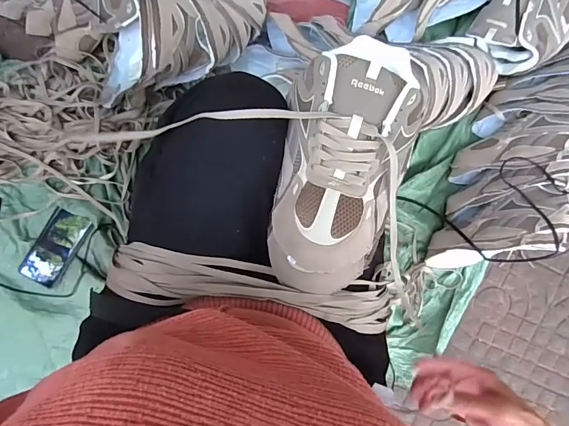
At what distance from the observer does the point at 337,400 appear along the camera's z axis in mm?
247

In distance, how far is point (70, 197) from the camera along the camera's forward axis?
74.6 cm

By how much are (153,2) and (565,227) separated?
0.760m

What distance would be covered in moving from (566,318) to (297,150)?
829mm

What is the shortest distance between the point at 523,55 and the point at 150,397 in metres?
0.796

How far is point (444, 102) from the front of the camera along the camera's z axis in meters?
0.657

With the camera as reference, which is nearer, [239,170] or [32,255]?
[239,170]

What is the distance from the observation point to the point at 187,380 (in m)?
0.223

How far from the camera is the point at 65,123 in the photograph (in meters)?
0.707

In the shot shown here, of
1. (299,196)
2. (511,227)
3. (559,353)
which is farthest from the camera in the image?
(559,353)

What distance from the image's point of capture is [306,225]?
0.381 metres

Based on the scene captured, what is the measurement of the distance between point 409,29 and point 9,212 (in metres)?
0.825

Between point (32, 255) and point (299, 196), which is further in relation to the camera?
point (32, 255)

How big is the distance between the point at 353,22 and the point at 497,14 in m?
0.240

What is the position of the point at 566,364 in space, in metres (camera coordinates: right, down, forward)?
(0.640, 0.344, 0.890)

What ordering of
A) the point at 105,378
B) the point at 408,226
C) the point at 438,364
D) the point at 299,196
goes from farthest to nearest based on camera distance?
1. the point at 408,226
2. the point at 438,364
3. the point at 299,196
4. the point at 105,378

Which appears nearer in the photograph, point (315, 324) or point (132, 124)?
point (315, 324)

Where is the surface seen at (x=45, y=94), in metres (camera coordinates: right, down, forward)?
(-0.415, -0.206, 0.684)

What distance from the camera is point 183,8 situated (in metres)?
0.568

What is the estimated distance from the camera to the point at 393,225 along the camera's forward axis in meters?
0.444

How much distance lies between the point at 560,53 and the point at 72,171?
0.938 metres

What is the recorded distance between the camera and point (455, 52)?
2.074ft

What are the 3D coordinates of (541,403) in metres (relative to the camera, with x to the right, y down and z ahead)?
(0.582, 0.433, 0.889)
